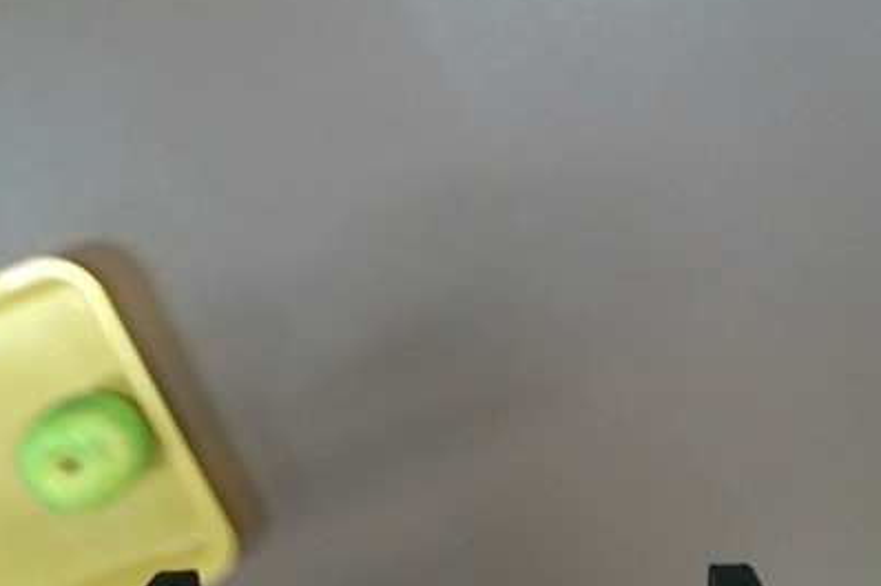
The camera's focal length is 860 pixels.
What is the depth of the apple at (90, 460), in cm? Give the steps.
Actual size: about 7.2 cm
Endpoints: (58, 408), (114, 498)
Size in pixels = sqrt((114 - 58)^2 + (498 - 408)^2) = 106 px
Depth = focal length * actual size / size in pixels = 860 * 7.2 / 106 = 58.4 cm
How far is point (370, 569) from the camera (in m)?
0.663
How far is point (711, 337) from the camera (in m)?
0.613
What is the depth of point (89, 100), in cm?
57.7
